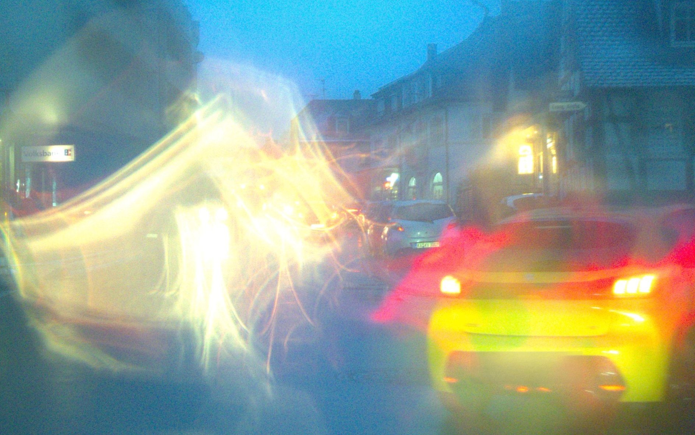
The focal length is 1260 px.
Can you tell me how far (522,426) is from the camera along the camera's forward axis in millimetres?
7487

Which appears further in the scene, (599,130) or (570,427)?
(599,130)

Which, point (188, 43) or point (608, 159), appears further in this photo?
point (188, 43)

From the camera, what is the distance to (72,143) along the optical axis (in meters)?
36.4

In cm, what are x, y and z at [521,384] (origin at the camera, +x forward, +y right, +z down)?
(757, 105, 100)

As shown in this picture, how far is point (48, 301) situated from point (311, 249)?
63.4 feet

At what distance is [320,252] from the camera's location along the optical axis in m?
49.2

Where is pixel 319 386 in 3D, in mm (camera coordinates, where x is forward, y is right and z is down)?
(10366, -233, 1381)

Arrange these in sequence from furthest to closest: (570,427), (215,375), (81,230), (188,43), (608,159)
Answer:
1. (188,43)
2. (81,230)
3. (608,159)
4. (215,375)
5. (570,427)

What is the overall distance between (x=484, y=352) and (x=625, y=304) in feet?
2.92

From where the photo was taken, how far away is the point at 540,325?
7592 millimetres

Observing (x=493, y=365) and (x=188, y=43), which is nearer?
(x=493, y=365)

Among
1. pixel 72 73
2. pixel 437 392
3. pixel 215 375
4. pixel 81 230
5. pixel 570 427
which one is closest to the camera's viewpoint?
pixel 570 427

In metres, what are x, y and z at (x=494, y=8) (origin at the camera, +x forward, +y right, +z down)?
(24.70, 2.88, -4.05)

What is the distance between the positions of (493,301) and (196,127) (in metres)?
56.8

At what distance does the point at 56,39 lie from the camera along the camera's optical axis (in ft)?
118

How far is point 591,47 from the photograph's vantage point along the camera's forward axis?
2959 cm

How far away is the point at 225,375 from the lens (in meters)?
10.9

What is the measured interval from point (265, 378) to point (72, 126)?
2657cm

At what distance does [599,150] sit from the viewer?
29629 mm

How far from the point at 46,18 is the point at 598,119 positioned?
1795cm

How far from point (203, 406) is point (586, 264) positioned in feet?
10.5

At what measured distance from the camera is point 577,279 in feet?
24.8
